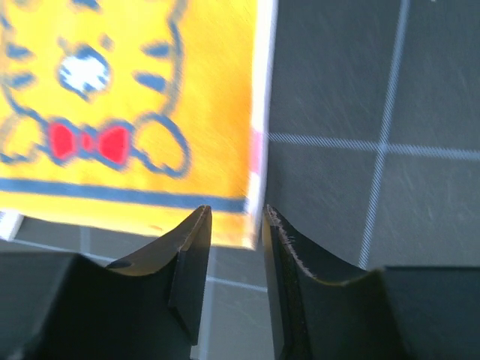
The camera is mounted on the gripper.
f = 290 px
The gripper needs to line up with the towel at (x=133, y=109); what side-to-side move does that take (mm)? Count right as positive.
Answer:
-74
Which side of the fingers is the small white tag on, and how far over (mm)? Count right as positive.
Answer:
-194
What is the depth gap between the gripper fingertips and the towel, along the approach direction only (mm)?
Answer:
90
